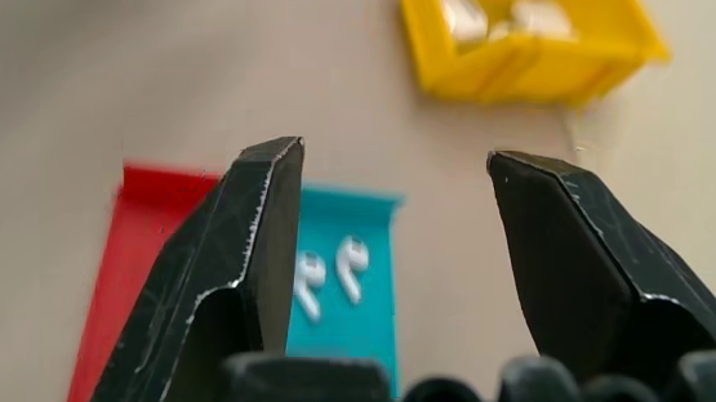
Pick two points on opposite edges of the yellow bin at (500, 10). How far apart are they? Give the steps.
True size ≈ 18.0 cm
Edge pixels: (403, 7), (647, 17)
Size in the image = sqrt((647 - 403)^2 + (17 - 7)^2) = 244 px
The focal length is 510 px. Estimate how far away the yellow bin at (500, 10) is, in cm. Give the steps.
Distance from the camera = focal length * true size / size in the image = 510 * 18.0 / 244 = 37.6 cm
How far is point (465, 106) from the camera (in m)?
0.376
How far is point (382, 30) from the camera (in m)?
0.390
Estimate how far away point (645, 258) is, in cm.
6.2
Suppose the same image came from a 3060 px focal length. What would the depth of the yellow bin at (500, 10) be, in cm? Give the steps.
Distance from the camera = focal length * true size / size in the image = 3060 * 18.0 / 244 = 225.7 cm
